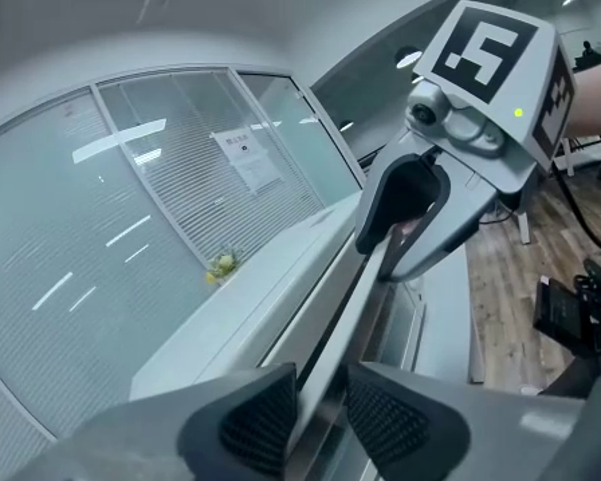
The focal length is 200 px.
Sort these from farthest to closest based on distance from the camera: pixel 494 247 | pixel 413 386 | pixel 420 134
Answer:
1. pixel 494 247
2. pixel 420 134
3. pixel 413 386

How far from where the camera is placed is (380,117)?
376.3 centimetres

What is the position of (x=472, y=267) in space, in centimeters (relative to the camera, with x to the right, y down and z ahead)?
(120.2, 16.6, 112.6)

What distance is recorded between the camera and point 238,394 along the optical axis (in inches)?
2.45

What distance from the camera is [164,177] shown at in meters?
0.94

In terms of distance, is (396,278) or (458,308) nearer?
(396,278)

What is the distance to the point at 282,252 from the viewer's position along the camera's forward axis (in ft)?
0.92

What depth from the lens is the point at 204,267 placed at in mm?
964

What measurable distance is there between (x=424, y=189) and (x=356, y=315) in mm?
126

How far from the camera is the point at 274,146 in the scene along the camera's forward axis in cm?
151.6

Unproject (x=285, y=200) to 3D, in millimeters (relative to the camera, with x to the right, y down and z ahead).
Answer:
(-111, -288, 1438)

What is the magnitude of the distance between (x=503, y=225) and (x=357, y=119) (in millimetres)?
3837

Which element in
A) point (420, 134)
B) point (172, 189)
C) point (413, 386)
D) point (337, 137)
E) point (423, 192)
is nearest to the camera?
point (413, 386)

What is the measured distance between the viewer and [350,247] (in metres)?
0.20

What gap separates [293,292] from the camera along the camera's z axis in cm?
15.4

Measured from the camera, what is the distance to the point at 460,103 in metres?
0.08

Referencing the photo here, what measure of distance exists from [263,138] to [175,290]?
1.21m

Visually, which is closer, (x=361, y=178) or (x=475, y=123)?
(x=475, y=123)

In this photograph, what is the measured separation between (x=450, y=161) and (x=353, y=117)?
15.975 ft

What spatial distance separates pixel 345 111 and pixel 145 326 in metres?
4.89

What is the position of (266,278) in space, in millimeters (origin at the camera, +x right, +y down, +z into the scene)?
(-38, 41, 217)

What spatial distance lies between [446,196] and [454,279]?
37.0 cm

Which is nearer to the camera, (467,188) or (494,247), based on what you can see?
(467,188)
